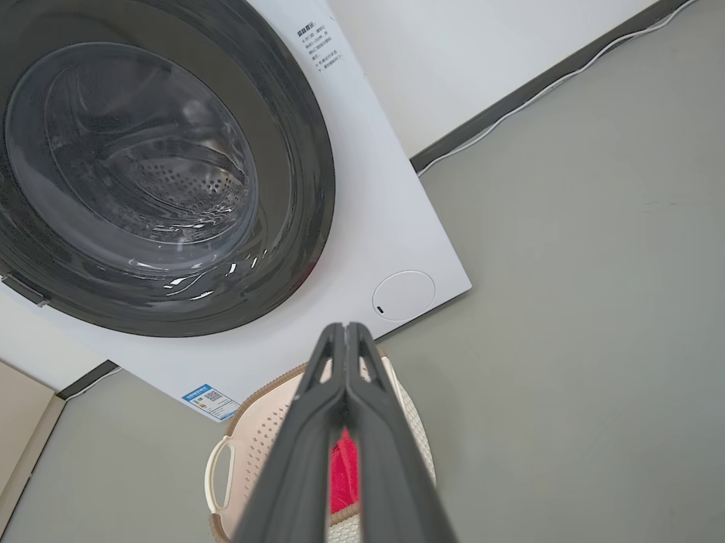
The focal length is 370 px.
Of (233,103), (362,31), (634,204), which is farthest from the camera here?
(362,31)

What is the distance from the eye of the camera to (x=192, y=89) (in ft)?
1.403

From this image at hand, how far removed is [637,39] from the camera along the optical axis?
3.024ft

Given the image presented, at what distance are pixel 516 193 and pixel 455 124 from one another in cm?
30.0

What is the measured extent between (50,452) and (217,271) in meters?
1.312

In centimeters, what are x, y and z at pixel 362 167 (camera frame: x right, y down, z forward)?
(-0.1, -13.7, 49.5)

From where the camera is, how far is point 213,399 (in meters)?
0.730

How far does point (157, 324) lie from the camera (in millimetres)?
561

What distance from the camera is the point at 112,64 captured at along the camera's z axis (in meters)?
0.389

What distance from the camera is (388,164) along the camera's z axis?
0.500m

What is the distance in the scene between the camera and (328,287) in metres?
0.610

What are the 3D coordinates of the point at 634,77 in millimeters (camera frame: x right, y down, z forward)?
(604, -432, 836)

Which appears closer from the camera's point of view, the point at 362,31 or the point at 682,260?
the point at 682,260

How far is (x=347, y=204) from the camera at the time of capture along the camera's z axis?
52.3cm

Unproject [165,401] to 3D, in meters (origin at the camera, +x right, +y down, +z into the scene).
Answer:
(-0.560, 0.373, 1.016)

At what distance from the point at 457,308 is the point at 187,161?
0.502m

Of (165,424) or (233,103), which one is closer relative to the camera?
(233,103)

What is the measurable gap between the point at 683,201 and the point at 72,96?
0.868 metres

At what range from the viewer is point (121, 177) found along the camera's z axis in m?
0.489

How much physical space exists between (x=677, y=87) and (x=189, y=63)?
2.966 feet

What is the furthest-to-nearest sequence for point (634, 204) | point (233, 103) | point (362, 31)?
1. point (362, 31)
2. point (634, 204)
3. point (233, 103)

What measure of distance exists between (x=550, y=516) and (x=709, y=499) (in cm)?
14.8

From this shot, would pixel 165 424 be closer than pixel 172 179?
No
